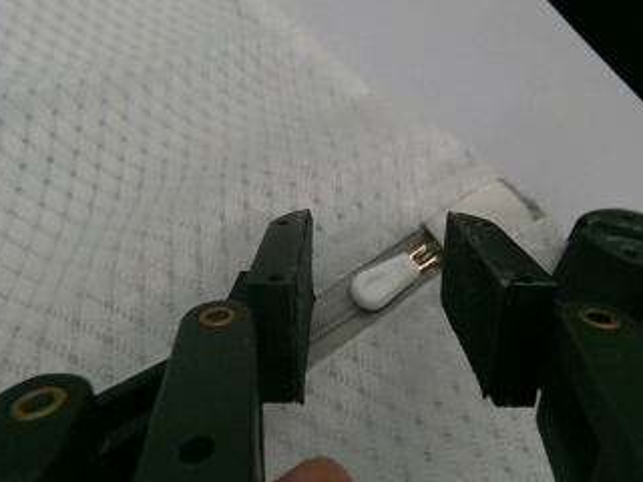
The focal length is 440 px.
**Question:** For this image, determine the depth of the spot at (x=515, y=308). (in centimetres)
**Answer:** 7.4 cm

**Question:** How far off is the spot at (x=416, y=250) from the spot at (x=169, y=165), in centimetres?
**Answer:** 9.2 cm

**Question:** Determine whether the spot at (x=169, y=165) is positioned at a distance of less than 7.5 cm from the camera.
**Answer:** no

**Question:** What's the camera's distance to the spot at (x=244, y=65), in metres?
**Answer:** 0.175 m

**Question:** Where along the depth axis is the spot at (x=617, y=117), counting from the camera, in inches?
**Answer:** 12.1 in

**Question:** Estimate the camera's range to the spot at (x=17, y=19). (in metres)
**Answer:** 0.146 m

